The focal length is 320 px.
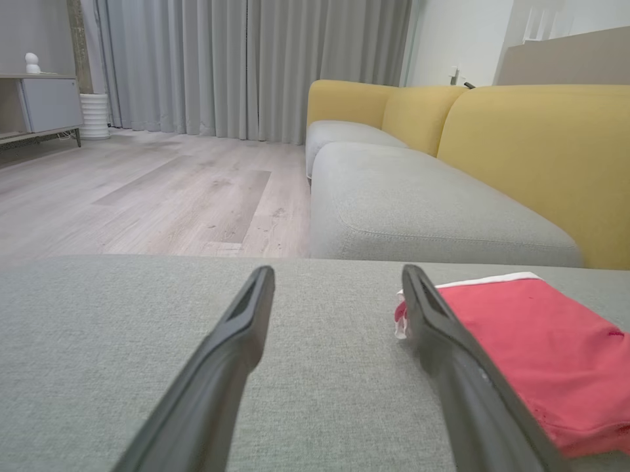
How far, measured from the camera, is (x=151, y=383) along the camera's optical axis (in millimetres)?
211

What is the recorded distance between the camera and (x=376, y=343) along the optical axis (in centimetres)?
25.3

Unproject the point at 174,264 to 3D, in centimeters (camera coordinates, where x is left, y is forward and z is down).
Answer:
(16.2, 37.9, 3.3)

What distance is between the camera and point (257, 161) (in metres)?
2.62

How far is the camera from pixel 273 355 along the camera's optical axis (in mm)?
236

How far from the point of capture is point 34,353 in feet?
0.77

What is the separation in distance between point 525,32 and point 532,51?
9.23 inches

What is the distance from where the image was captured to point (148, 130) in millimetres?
3458

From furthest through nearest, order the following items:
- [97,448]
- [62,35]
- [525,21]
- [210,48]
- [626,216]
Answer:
[210,48], [62,35], [525,21], [626,216], [97,448]

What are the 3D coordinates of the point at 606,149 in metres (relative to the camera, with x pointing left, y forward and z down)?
(-0.645, 0.661, -0.195)

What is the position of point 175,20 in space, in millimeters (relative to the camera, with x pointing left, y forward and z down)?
(1305, 3120, -2024)

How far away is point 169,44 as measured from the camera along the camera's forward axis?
3197 mm

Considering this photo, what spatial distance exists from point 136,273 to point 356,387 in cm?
26.5

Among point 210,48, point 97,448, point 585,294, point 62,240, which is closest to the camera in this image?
point 97,448

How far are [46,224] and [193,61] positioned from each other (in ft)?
8.56

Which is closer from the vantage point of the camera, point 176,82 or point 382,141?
point 382,141

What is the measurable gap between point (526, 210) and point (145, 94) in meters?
3.67

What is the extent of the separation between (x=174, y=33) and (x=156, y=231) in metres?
2.77

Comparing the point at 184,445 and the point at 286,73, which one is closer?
the point at 184,445

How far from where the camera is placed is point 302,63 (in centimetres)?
332.0

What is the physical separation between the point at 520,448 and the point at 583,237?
0.87 metres

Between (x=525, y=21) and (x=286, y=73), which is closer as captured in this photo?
(x=525, y=21)

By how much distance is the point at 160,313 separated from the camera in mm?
281
